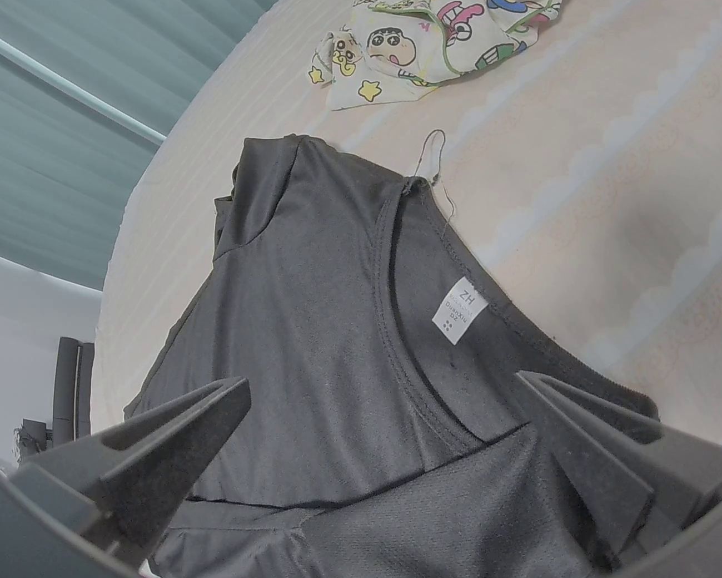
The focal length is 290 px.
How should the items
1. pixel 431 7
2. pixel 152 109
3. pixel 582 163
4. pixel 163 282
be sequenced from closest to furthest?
pixel 582 163 → pixel 431 7 → pixel 163 282 → pixel 152 109

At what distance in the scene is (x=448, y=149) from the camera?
17.4 cm

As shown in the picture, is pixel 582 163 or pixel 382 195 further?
pixel 382 195

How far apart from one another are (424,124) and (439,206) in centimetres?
7.2

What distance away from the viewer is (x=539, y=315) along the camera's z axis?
0.418 ft

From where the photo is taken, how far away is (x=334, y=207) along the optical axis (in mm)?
217

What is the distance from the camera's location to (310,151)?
0.234 m

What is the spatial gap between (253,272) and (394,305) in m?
0.155

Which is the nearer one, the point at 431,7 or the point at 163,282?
the point at 431,7

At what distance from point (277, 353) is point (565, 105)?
26.4cm

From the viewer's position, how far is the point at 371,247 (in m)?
0.186

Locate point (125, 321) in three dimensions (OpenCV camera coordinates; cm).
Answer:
(-55.1, 9.6, 57.8)

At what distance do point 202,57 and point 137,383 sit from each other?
138.4 cm

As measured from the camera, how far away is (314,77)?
0.267 meters

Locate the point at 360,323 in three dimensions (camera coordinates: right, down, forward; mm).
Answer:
(0, 22, 184)

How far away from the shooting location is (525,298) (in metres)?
0.133

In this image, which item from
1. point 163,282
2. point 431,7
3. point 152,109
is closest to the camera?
point 431,7

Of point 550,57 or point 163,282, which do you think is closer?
point 550,57

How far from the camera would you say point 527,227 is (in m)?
0.137

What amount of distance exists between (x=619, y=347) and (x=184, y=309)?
1.431 ft

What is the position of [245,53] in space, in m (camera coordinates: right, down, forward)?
(-0.342, -0.652, 0.622)

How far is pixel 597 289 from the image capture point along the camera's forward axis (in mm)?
112

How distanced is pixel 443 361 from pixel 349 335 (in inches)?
2.45
